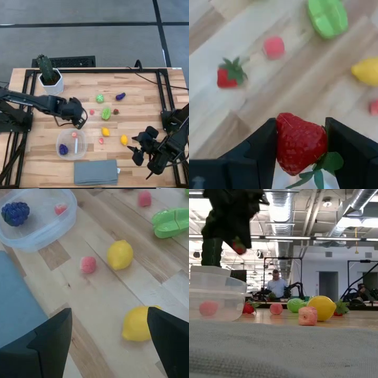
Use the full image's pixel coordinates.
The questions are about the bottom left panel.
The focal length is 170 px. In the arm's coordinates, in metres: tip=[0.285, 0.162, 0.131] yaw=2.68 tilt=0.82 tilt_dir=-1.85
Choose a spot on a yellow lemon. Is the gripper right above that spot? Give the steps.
Yellow lemon: at (138, 322)
Spot straight below the gripper: (121, 342)
Error right in the image ~ 0.024 m
Error up in the image ~ 0.020 m
Image right, in the arm's axes = (cos(yaw), sin(yaw)) = (cos(2.68), sin(2.68)) = (-0.895, 0.445)
Image up, in the arm's axes = (-sin(yaw), cos(yaw)) = (-0.445, -0.895)
Move = error right * image right + error up * image up = 0.024 * (-0.895, 0.445) + 0.020 * (-0.445, -0.895) = (-0.030, -0.007) m
Target = tip + move = (0.285, 0.162) + (-0.030, -0.007) = (0.255, 0.155) m
Length of the move = sqrt((-0.030)**2 + (-0.007)**2) = 0.031 m
Lined up (within 0.02 m)? 0.031 >= 0.02, so no
